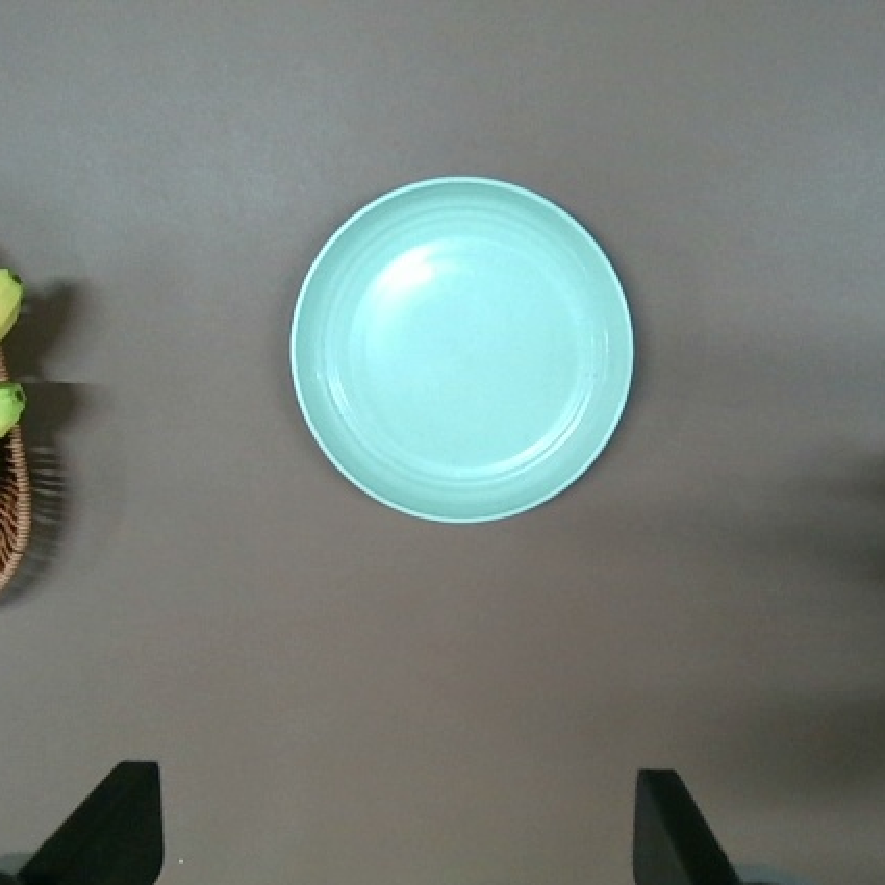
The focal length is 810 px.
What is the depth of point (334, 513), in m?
0.532
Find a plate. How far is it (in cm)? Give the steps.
Pixel: (465, 332)
Opposite edges: (462, 178), (462, 521)
Span in the image = 521 - 178 = 343 px
Actual span ≈ 20.1 cm
Distance from the camera = focal length × actual span / span in the image = 810 × 20.1 / 343 = 47.5 cm
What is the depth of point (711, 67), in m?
0.445
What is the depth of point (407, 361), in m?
0.495
